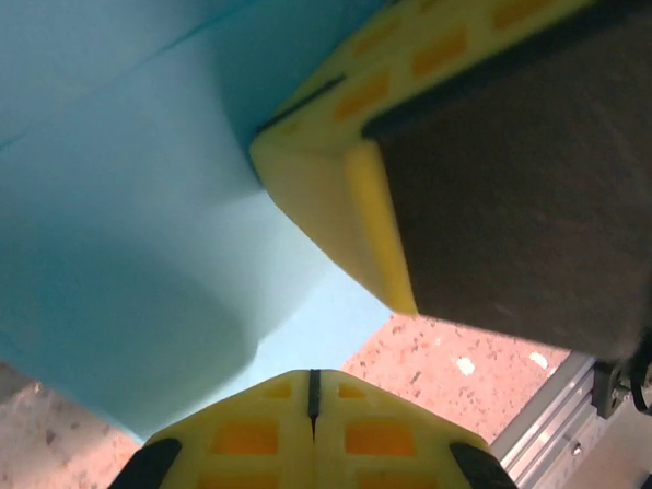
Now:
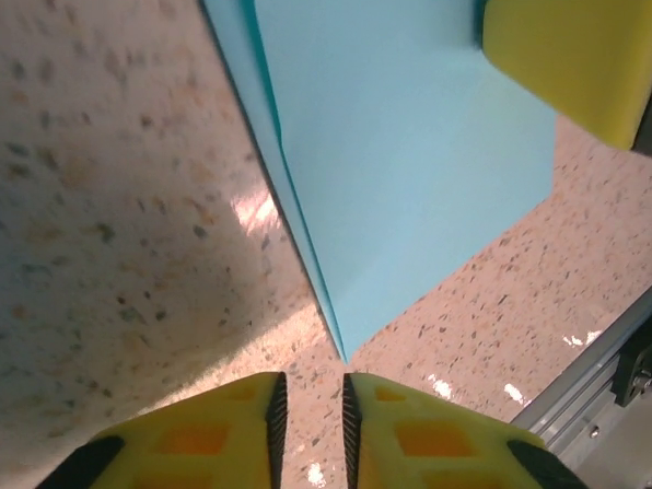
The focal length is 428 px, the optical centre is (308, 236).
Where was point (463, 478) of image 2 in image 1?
on the gripper
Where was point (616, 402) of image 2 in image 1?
[598, 414]
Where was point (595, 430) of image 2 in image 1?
[577, 447]
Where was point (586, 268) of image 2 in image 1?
hidden
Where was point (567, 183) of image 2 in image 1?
hidden
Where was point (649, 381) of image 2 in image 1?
[628, 393]
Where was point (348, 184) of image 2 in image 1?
[148, 349]
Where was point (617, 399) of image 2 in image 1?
[599, 412]
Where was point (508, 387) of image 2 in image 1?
hidden
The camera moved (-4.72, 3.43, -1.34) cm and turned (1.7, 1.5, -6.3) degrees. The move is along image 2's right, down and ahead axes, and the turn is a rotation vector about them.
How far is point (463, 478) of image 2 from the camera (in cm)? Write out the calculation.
Same point in image 1: it moves with the camera, so can't triangulate
Estimated depth ≈ 5.7 cm
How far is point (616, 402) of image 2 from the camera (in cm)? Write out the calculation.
Same point in image 1: (598, 414)
Lens distortion: small
Without the rotation = (598, 414) rotated by (-1.7, -1.5, 6.3) degrees = (564, 456)
Disparity in y = 456 - 402 = 54 px
Pixels from centre = 456 - 236 = 220 px
Depth = (focal length × move down - pixels from centre × move ahead) / disparity = (428 × 3.43 - 220 × (-1.34)) / 54 = (1468.04 - (-294.8)) / 54 = 1762.84 / 54 = 32.6 cm
